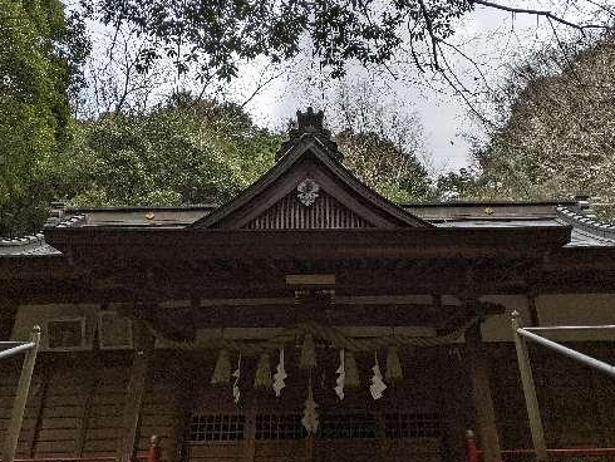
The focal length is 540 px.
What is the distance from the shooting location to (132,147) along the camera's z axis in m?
22.1

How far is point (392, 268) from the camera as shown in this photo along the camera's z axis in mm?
6818

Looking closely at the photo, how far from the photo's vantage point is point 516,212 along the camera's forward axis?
11153mm

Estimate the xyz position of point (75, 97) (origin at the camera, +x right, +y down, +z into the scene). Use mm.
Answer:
(-8854, -5119, 20590)

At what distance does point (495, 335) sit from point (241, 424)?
12.8 feet

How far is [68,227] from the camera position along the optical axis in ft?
20.0

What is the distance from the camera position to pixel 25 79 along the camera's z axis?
12.6 m

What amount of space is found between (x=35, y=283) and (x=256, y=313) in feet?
10.5

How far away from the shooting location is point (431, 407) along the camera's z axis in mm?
7767

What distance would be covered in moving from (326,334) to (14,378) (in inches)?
196

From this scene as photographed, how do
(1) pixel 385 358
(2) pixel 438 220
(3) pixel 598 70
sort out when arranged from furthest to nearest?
(3) pixel 598 70 > (2) pixel 438 220 > (1) pixel 385 358

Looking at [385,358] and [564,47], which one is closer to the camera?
[564,47]

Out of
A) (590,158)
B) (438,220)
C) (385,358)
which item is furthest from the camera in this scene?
(590,158)

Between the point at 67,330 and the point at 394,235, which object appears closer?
the point at 394,235

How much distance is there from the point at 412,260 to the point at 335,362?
2.26m

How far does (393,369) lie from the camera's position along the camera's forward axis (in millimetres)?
6827

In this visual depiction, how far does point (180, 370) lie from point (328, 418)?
2.23 m

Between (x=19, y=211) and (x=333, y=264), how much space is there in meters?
17.1

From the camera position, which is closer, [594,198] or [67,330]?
[67,330]

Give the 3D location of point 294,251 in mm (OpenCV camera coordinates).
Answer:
(-152, 237, 6305)

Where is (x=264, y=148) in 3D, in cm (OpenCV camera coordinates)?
(-231, -439, 2868)

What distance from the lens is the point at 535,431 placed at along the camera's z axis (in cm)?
367

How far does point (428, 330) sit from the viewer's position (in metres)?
7.94
